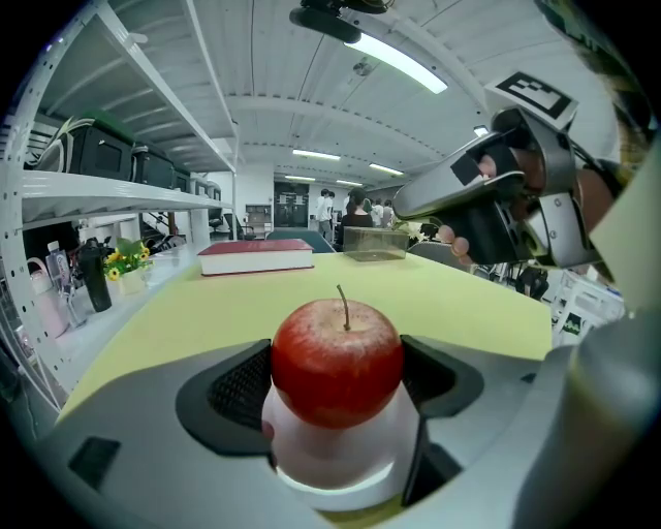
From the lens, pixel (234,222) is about 1.711 metres away.
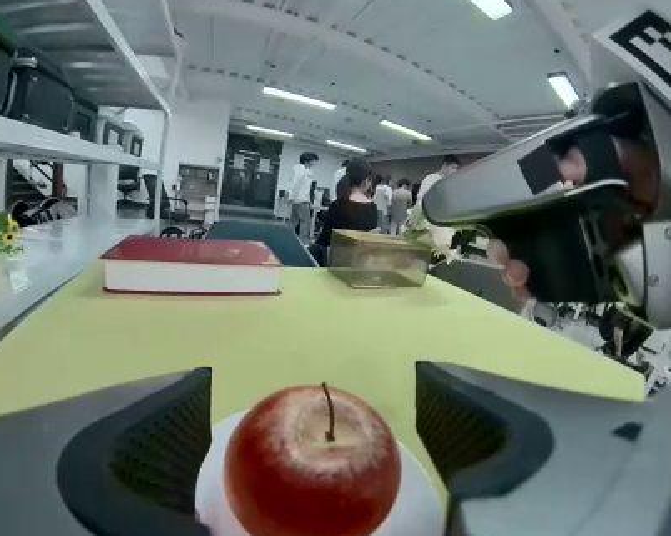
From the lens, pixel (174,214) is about 3.197 metres away.
